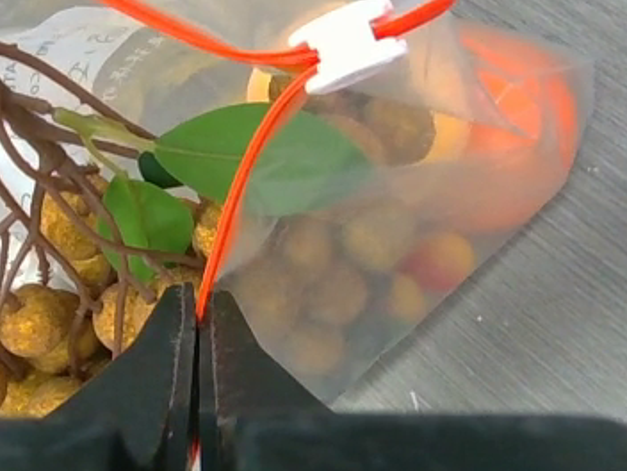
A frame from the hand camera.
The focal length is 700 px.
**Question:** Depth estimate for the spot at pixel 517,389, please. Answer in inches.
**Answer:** 13.5 inches

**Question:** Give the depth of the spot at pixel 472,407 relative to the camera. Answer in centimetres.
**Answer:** 34.7 centimetres

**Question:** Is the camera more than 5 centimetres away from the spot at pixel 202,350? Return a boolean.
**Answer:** True

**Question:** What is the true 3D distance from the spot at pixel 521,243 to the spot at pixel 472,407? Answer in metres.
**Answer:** 0.081 metres

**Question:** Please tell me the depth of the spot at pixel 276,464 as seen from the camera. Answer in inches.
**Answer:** 1.4 inches

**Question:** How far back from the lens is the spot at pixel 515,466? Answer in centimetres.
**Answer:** 3.5 centimetres

